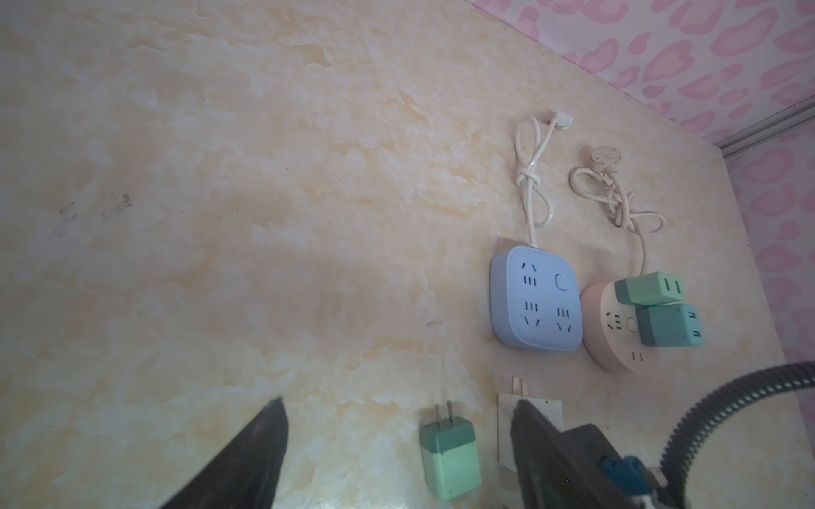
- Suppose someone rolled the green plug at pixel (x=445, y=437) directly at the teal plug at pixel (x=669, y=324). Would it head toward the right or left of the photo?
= right
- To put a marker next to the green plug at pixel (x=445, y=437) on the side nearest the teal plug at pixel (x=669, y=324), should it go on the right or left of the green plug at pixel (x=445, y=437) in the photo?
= right
